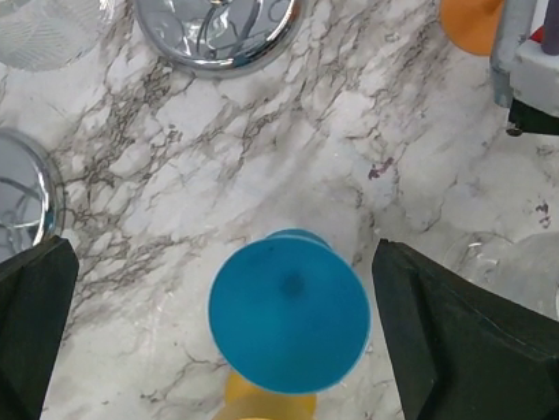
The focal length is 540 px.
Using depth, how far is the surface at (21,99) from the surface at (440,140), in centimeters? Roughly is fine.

Roughly 36 cm

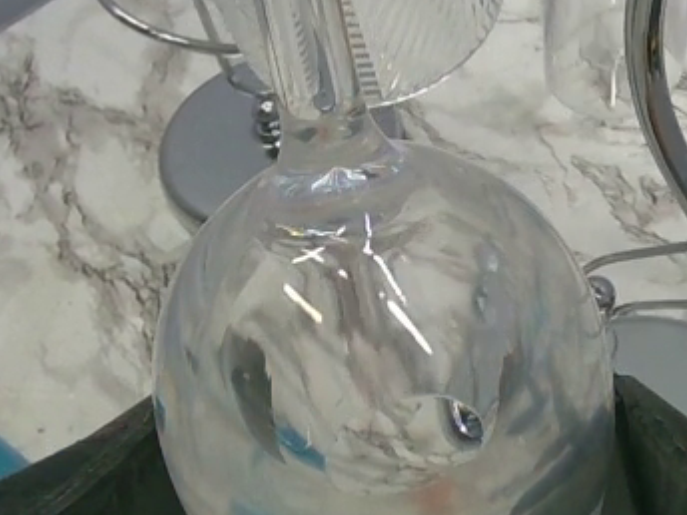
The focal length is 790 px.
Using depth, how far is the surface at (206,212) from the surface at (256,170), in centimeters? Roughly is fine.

Roughly 4 cm

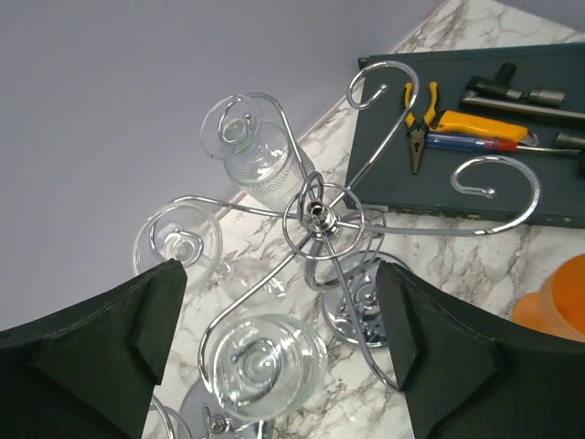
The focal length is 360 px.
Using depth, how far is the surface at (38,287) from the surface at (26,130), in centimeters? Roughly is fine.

Roughly 26 cm

